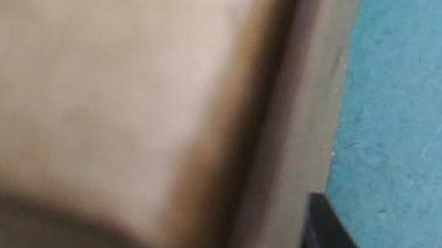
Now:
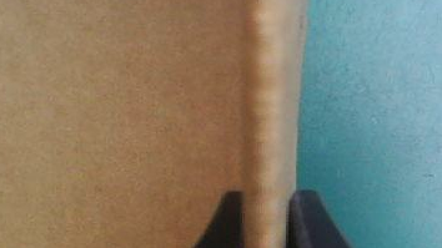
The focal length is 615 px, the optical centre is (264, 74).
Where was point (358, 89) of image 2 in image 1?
[372, 158]
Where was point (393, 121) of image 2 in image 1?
[417, 232]
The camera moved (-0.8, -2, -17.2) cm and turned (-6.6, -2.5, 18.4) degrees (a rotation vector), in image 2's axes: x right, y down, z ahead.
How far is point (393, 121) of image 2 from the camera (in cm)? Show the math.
Match in image 1: (417, 232)
Lens distortion: small
Without the rotation = (417, 232) rotated by (6.6, 2.5, -18.4) degrees = (473, 101)
Parallax in x = 473 - 393 = 80 px
Pixels from centre = 473 - 264 = 209 px
Depth = (focal length × move right - pixels from centre × move ahead) / parallax = (615 × (-0.8) - 209 × (-17.2)) / 80 = (-492 - (-3594.8)) / 80 = 3102.8 / 80 = 38.8 cm
